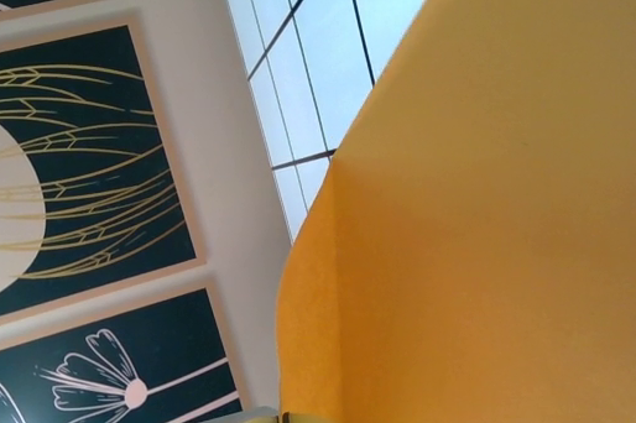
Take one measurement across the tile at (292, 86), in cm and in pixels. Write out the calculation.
Physical size ≈ 9.5 cm
Endpoints: (280, 35), (309, 154)
Size in pixels = √((309 − 280)² + (154 − 35)²) = 122 px
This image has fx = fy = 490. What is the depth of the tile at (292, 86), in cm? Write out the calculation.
Distance = focal length × physical size ÷ size in pixels = 490 × 9.5 ÷ 122 = 38.2 cm
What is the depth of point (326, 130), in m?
0.347
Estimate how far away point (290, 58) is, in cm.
37.5
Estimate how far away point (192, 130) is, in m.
0.637
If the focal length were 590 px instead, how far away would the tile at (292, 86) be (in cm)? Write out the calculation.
Distance = focal length × physical size ÷ size in pixels = 590 × 9.5 ÷ 122 = 45.9 cm
